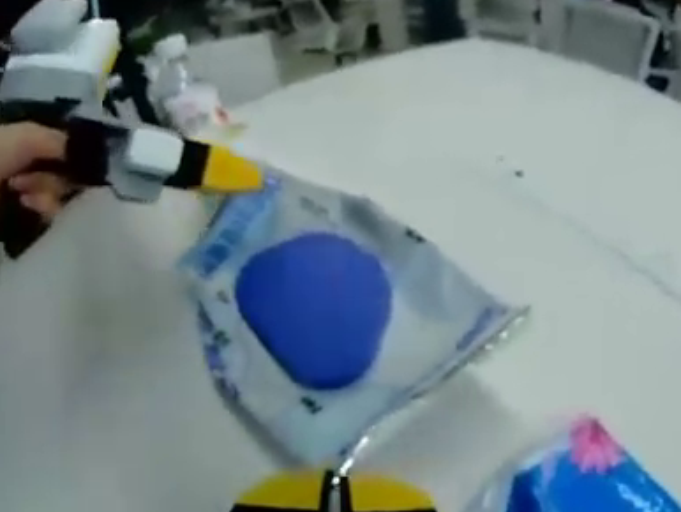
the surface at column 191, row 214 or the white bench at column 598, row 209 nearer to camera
white bench at column 598, row 209
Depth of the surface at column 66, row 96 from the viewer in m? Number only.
0.146
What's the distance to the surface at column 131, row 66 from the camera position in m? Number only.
0.630
